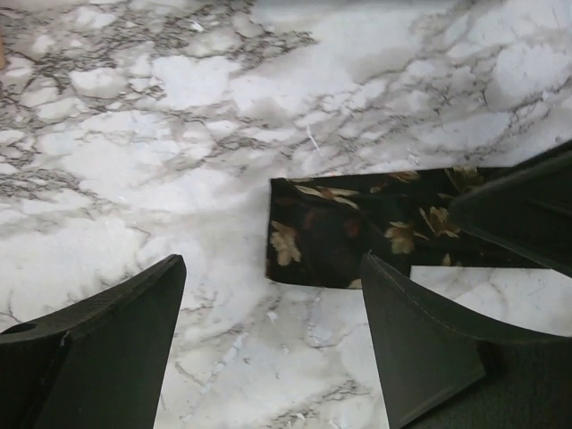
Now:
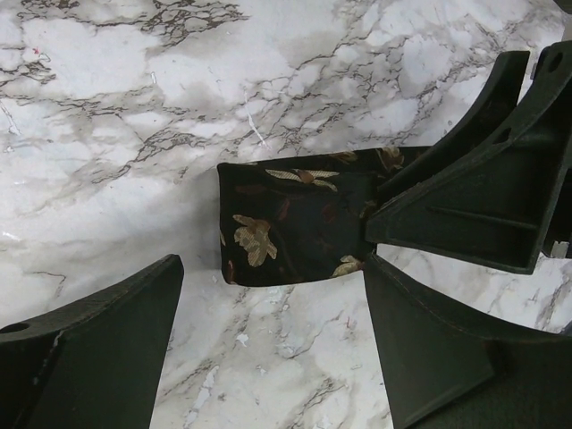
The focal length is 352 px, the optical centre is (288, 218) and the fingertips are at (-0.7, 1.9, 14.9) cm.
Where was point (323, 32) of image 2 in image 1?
[395, 49]
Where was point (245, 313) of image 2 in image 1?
[278, 294]
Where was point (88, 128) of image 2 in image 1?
[180, 131]
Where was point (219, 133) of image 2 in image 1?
[278, 139]
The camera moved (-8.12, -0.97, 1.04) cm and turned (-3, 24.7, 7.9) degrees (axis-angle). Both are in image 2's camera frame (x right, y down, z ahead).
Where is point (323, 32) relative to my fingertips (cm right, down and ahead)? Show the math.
Match in image 1: (395, 49)
Lens distortion: small
Corrected for the turn = (395, 49) rotated by (3, -24.7, -7.9) degrees = (215, 27)
Disparity in x = 215 - 323 = -108 px
Pixels from centre = 215 - 288 = -73 px
Depth = (focal length · move right - pixels from centre · move ahead) / disparity = (352 · (-8.12) - (-73) · 1.04) / (-108) = (-2858.24 - (-75.92)) / (-108) = -2782.32 / (-108) = 25.8 cm
Right of the camera ≈ 2.6 cm
Down from the camera ≈ -13.9 cm
Offset = (right, down, depth) - fingertips = (2.6, -13.9, 25.8) - (-0.7, 1.9, 14.9) = (3.3, -15.8, 10.9) cm
Between the fingers? no
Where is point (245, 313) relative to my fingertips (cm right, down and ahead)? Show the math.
Match in image 1: (278, 294)
Lens distortion: small
Corrected for the turn = (278, 294) rotated by (3, -24.7, -7.9) degrees = (126, 294)
Disparity in x = 126 - 245 = -119 px
Pixels from centre = 126 - 288 = -162 px
Depth = (focal length · move right - pixels from centre · move ahead) / disparity = (352 · (-8.12) - (-162) · 1.04) / (-119) = (-2858.24 - (-168.48)) / (-119) = -2689.76 / (-119) = 22.6 cm
Right of the camera = (x - centre x) · depth / focal length = (245 - 288) · 22.6 / 352 = -2.8 cm
Down from the camera = (y - centre y) · depth / focal length = (313 - 218) · 22.6 / 352 = 6.1 cm
Offset = (right, down, depth) - fingertips = (-2.8, 6.1, 22.6) - (-0.7, 1.9, 14.9) = (-2.1, 4.2, 7.7) cm
Between the fingers? no
